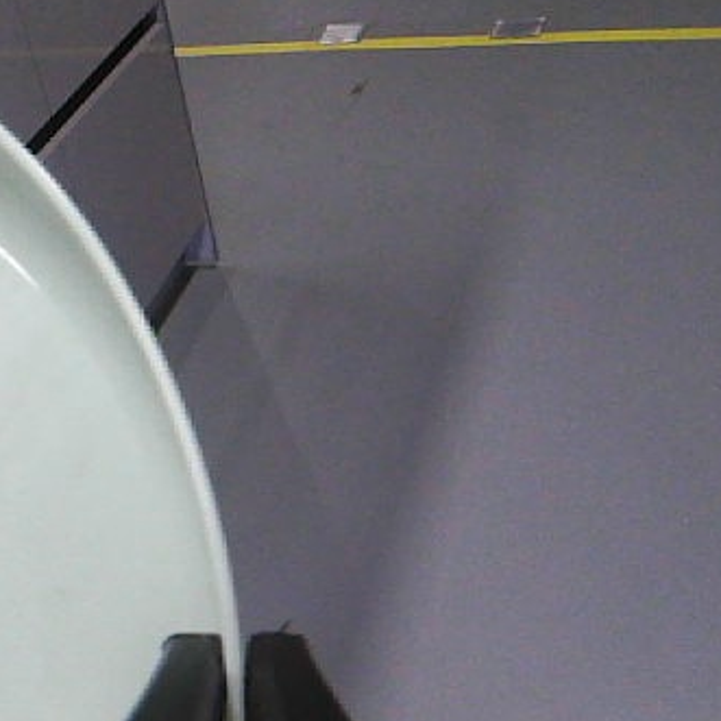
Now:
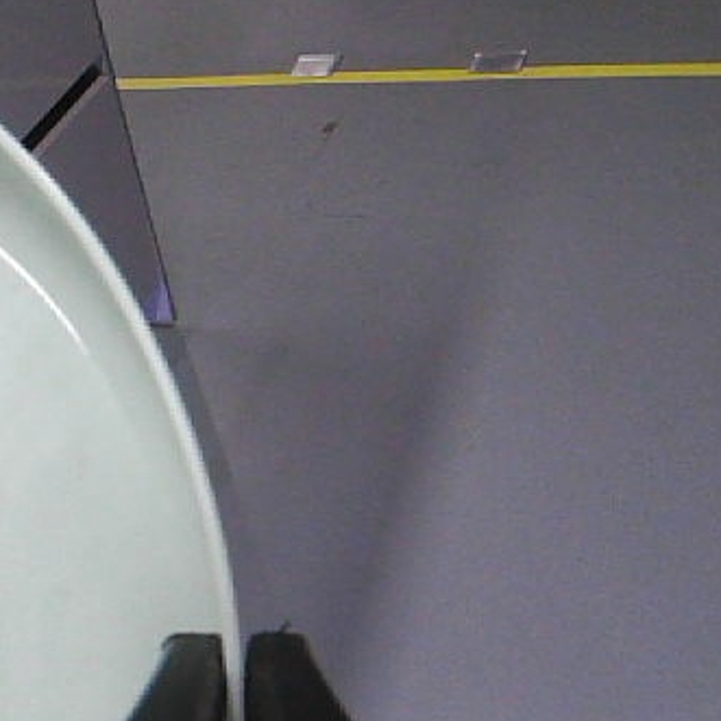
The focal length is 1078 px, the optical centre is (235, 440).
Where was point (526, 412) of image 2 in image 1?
[547, 338]
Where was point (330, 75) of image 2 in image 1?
[357, 41]
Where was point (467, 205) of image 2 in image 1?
[490, 157]
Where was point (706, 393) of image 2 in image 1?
[716, 318]
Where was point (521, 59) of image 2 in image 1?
[540, 26]
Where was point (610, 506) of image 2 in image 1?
[627, 416]
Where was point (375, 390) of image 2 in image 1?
[407, 321]
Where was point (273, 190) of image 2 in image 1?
[305, 146]
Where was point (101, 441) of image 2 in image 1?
moved
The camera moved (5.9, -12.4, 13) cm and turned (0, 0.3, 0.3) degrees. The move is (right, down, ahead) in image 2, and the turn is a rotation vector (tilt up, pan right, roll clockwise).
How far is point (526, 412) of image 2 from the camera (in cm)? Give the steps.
Match in image 1: (547, 338)
Lens distortion: small
Corrected for the turn = (547, 338) rotated by (0, -0.3, -0.3) degrees = (540, 337)
Shift in y = 337 - 412 = -75 px
Pixels from centre = 337 - 440 = -103 px
Depth = (focal length · move down - pixels from centre · move ahead) / shift = (1078 · (-12.4) - (-103) · 13) / (-75) = (-13367.2 - (-1339)) / (-75) = -12028.2 / (-75) = 160.4 cm
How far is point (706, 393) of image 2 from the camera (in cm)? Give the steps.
Match in image 1: (716, 318)
Lens distortion: small
Corrected for the turn = (716, 318) rotated by (0, -0.3, -0.3) degrees = (709, 316)
Shift in y = 316 - 393 = -77 px
Pixels from centre = 316 - 440 = -124 px
Depth = (focal length · move down - pixels from centre · move ahead) / shift = (1078 · (-12.4) - (-124) · 13) / (-77) = (-13367.2 - (-1612)) / (-77) = -11755.2 / (-77) = 152.7 cm
